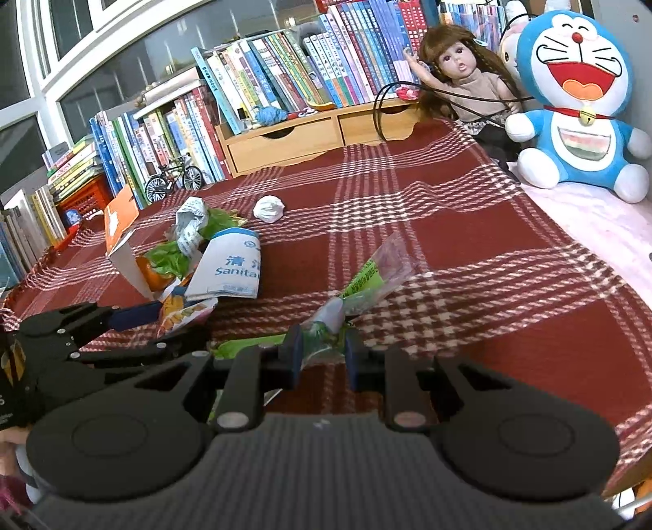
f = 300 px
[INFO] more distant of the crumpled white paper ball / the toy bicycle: toy bicycle
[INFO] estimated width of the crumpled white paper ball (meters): 0.037
